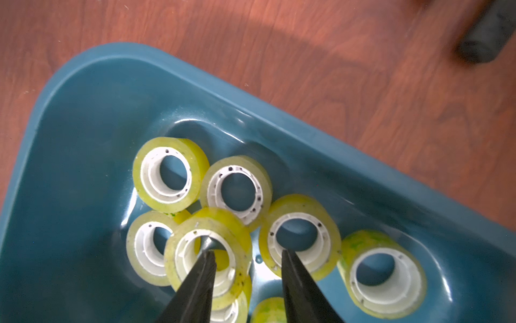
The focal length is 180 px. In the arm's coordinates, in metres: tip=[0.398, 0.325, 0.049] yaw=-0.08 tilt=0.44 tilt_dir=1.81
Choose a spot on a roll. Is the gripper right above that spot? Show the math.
Roll: pixel (220, 217)
Where the gripper would land: (255, 253)
Gap right in the picture ≈ -0.020 m
Gap up in the picture ≈ 0.019 m
Picture right, in the arm's axes = (cos(yaw), sin(yaw)) = (cos(-0.08), sin(-0.08)) = (0.997, -0.080)
Picture up, in the arm's axes = (-sin(yaw), cos(yaw)) = (0.080, 0.997)
Move = gap right × picture right + gap up × picture up = -0.020 × (0.997, -0.080) + 0.019 × (0.080, 0.997) = (-0.018, 0.021) m
New position = tip + move = (0.398, 0.325) + (-0.018, 0.021) = (0.380, 0.346) m
Length of the move = √((-0.018)² + 0.021²) = 0.028 m
Lined up (within 0.02 m)? 0.028 ≥ 0.02, so no
